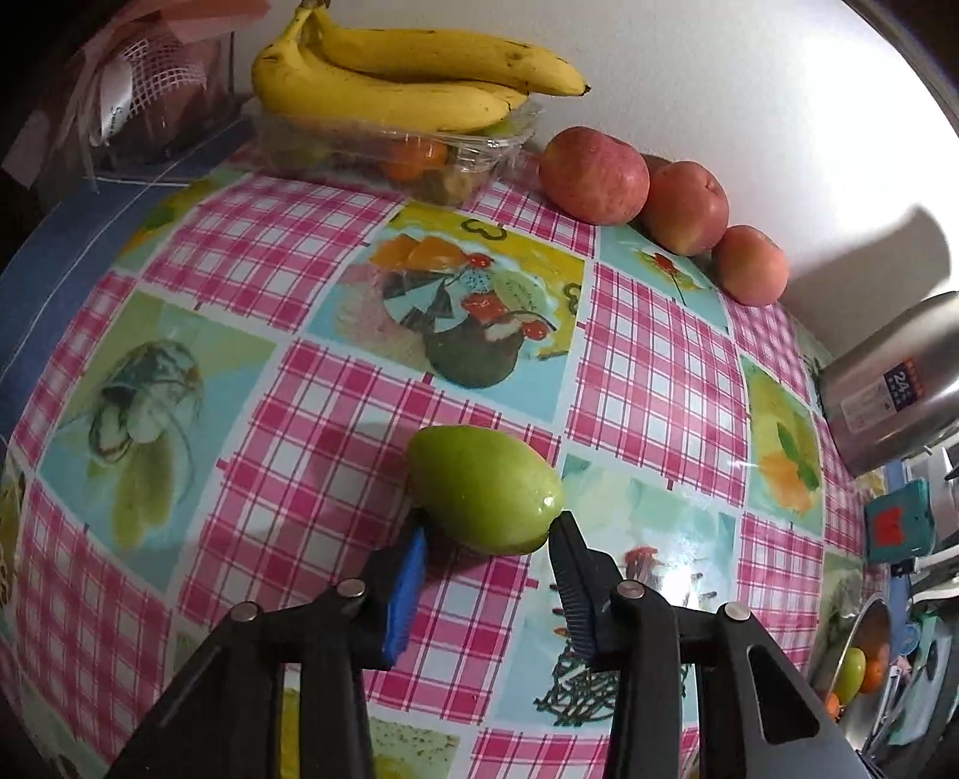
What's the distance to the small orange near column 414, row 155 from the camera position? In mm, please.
The small orange near column 414, row 155 sits about 166 mm away.
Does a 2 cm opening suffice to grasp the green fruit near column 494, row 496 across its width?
No
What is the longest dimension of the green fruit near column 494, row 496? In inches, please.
It comes to about 2.0 in.
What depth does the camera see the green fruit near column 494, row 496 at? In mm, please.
Around 102 mm.
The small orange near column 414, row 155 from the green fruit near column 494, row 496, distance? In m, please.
Straight line: 0.188 m.
